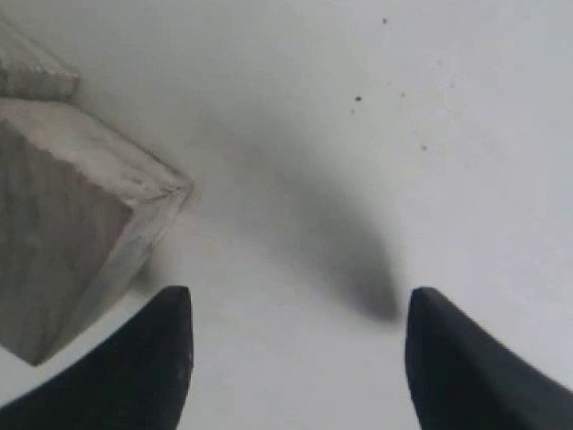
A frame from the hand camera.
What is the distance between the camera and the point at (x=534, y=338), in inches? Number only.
5
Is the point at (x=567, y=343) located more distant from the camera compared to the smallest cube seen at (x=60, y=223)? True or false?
true
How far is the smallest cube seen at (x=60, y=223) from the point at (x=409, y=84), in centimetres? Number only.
9
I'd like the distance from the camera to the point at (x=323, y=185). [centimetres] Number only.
13
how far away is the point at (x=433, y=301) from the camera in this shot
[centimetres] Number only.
11
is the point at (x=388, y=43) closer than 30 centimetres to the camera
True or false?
true
